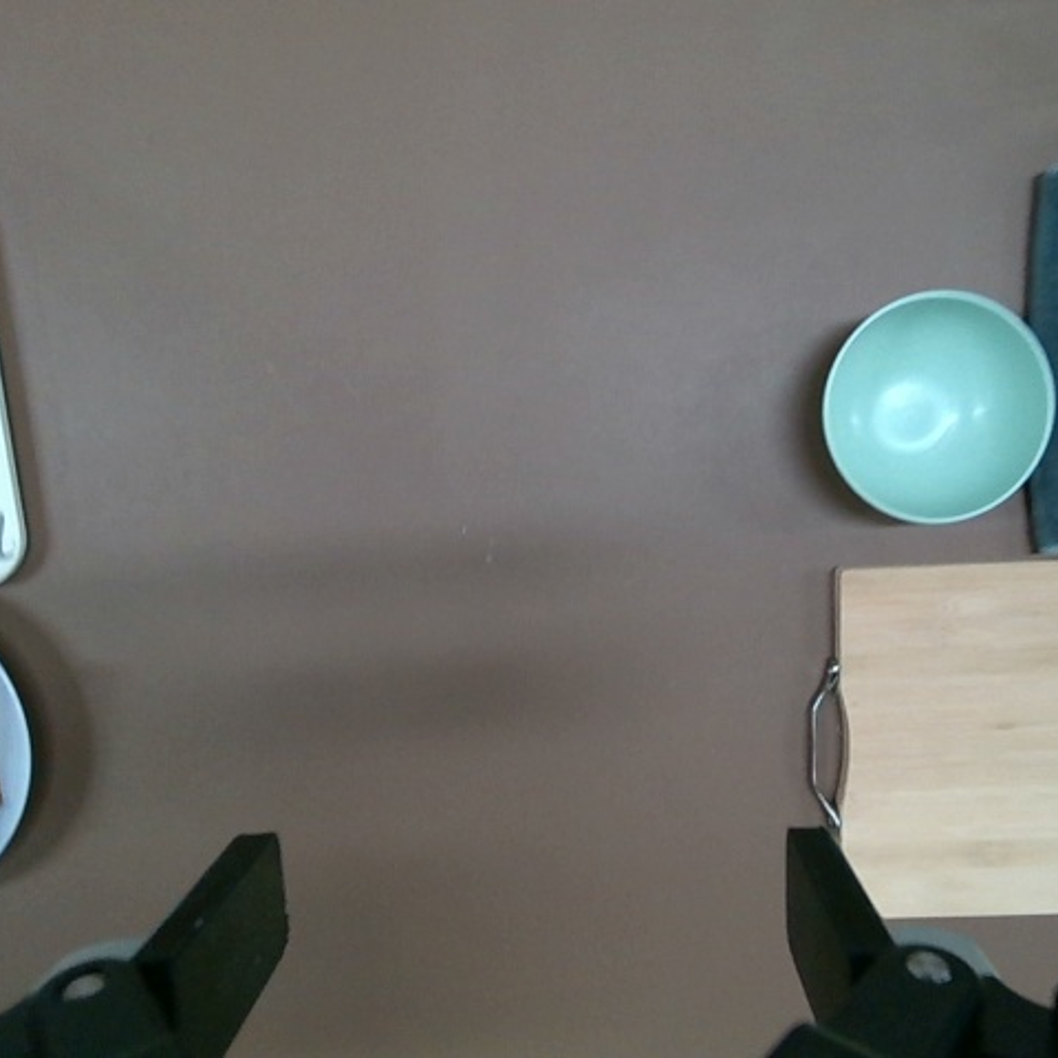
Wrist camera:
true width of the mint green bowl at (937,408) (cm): 13.0
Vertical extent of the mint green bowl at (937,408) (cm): 4.4
